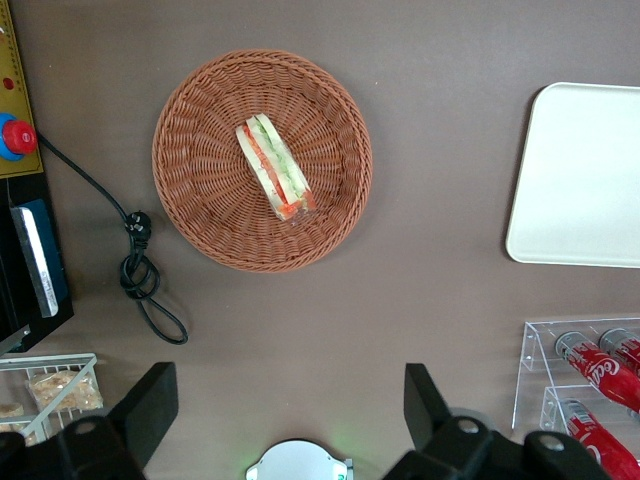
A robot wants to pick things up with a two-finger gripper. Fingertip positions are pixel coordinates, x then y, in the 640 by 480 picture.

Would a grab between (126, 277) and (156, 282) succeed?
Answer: No

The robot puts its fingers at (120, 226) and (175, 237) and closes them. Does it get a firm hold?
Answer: No

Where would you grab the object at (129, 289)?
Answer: [[116, 281], [168, 273]]

